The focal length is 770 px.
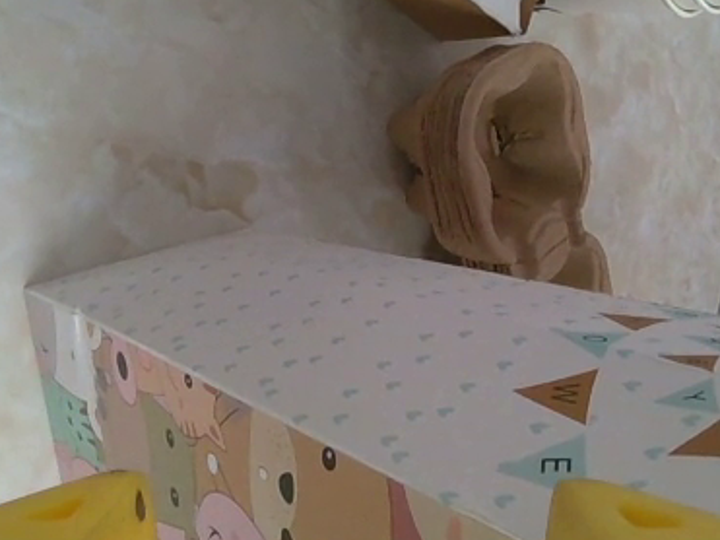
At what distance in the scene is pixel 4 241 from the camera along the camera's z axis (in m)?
0.293

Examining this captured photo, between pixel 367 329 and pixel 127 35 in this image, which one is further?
pixel 127 35

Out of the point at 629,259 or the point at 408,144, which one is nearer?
the point at 408,144

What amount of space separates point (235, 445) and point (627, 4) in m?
0.344

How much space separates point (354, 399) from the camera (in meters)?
0.178

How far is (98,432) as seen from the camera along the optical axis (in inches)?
10.71

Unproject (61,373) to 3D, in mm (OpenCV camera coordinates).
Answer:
(-113, 39, 288)

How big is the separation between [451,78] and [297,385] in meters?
0.229

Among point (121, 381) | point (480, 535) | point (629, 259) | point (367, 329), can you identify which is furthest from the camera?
point (629, 259)

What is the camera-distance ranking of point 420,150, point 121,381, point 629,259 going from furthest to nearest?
point 629,259, point 420,150, point 121,381

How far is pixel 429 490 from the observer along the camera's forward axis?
0.140 metres

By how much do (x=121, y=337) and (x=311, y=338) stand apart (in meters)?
0.064

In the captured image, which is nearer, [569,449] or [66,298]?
[569,449]

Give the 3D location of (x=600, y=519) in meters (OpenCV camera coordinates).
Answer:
(0.025, 0.026, 0.080)

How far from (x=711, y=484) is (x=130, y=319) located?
182 millimetres

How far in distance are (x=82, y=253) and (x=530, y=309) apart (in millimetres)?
192

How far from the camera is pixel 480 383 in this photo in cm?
17.5

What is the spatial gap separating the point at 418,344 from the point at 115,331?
0.101 metres

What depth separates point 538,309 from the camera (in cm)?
21.4

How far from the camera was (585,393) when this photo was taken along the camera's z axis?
164 millimetres

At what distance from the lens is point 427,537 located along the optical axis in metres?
0.142

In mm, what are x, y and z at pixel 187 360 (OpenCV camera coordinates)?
(-48, 25, 212)

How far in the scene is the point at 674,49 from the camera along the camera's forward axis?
24.87 inches
